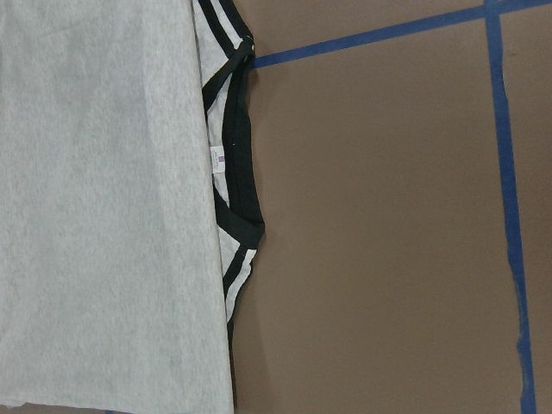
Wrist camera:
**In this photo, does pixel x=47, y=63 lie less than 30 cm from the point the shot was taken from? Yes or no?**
no

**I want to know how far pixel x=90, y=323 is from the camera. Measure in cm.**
42.3 cm

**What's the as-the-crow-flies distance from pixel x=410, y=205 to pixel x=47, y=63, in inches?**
16.8 in

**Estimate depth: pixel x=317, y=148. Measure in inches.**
13.8 in

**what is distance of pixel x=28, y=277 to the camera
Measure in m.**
0.457 m

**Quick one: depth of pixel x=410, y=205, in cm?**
32.4 cm

